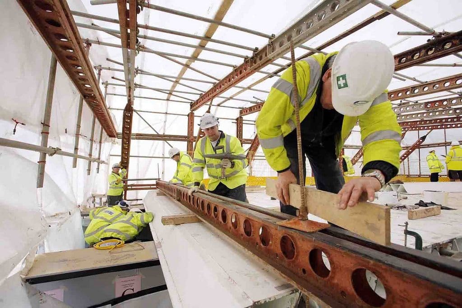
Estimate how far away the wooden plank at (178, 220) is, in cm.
219.3
